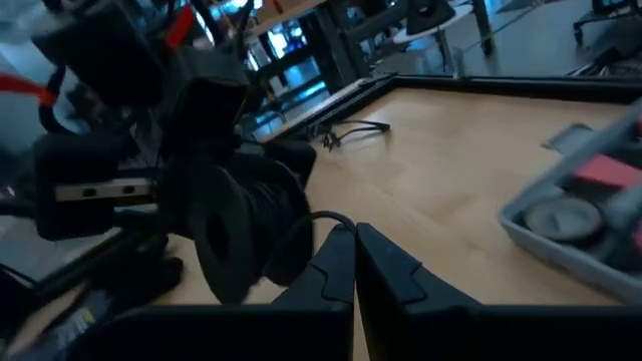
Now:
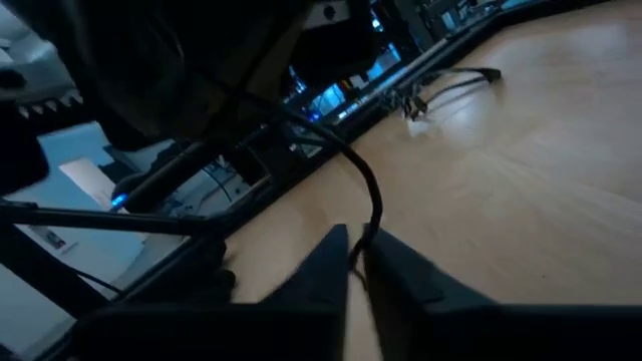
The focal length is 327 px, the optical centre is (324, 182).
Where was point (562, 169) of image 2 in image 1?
[408, 200]
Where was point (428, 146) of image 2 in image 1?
[338, 173]
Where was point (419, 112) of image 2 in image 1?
[334, 145]
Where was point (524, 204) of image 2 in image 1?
[387, 218]
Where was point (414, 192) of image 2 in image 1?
[327, 205]
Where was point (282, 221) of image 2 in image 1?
hidden
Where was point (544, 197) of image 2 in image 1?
[397, 215]
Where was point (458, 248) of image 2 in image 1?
hidden
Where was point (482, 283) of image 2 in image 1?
hidden
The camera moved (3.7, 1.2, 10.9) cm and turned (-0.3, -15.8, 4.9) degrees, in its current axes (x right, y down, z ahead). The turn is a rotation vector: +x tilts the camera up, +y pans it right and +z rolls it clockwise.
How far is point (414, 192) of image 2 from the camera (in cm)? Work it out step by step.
Same point in image 1: (327, 205)
Lens distortion: small
Corrected for the turn = (327, 205) rotated by (0.3, 15.8, -4.9) degrees = (422, 200)
Disparity in x = 422 - 414 = 8 px, too small to triangulate
Depth by eye ≈ 25.7 cm
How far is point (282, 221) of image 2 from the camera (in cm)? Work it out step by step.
Same point in image 1: hidden, so can't triangulate
Depth by eye ≈ 38.5 cm
